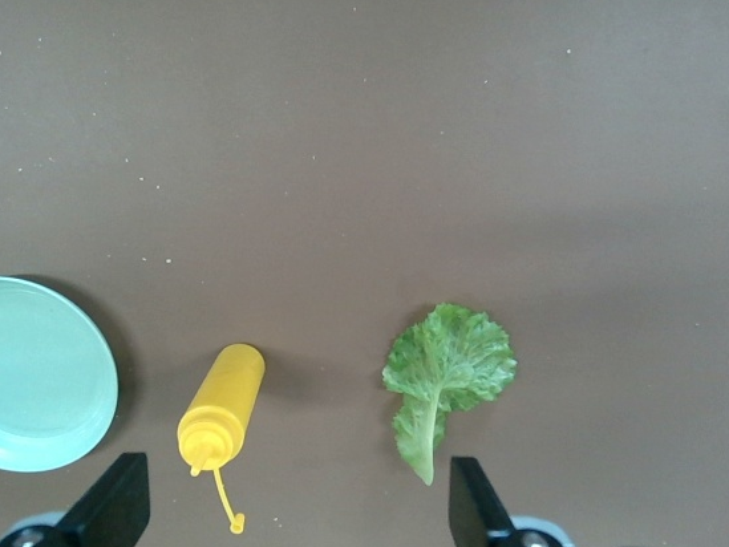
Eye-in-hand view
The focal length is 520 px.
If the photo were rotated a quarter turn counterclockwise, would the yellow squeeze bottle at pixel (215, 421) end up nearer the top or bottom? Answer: bottom
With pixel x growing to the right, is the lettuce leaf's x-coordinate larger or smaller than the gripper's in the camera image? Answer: larger
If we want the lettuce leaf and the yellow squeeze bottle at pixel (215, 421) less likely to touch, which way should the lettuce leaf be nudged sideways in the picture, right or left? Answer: right
